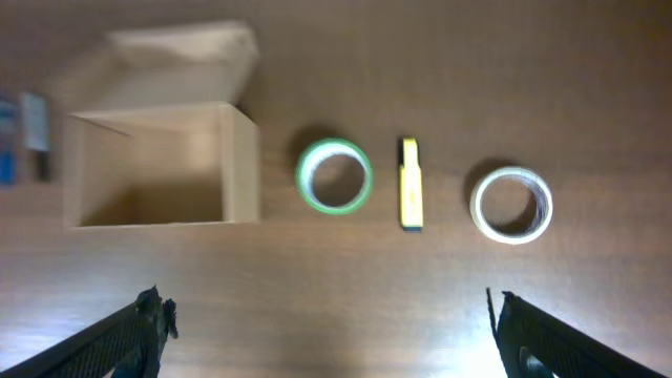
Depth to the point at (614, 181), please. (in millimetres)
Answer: Approximately 424 millimeters
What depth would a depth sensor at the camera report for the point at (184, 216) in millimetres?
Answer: Approximately 476 millimeters
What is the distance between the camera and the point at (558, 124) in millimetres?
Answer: Approximately 436 millimeters
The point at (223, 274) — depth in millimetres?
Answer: Approximately 467 millimeters
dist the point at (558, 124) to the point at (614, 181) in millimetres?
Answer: Approximately 98 millimeters
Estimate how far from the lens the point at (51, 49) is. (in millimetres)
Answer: Approximately 524 millimeters
